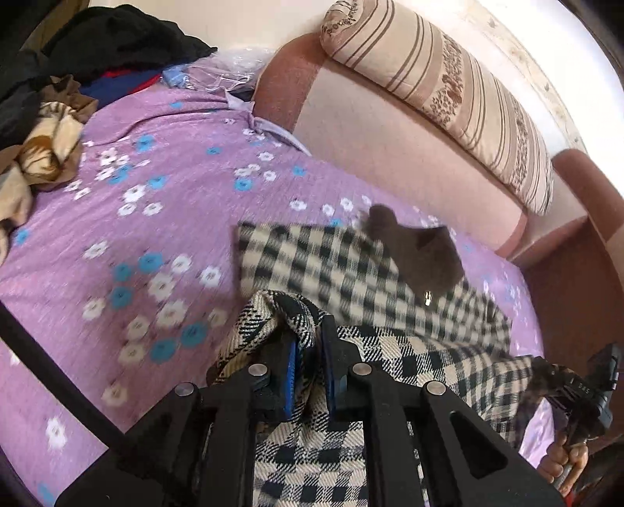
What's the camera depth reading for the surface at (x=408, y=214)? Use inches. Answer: Close to 16.9 in.
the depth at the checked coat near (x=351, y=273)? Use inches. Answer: That's 10.2 in.
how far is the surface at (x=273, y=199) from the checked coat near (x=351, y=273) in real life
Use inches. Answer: My estimate is 5.3 in.
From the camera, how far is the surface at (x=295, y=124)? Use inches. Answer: 15.7 in.
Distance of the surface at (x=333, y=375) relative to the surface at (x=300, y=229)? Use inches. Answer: It comes to 7.8 in.
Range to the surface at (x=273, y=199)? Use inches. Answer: Its depth is about 11.6 in.
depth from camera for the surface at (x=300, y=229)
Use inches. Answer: About 10.4 in.
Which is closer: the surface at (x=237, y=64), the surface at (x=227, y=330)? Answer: That's the surface at (x=227, y=330).
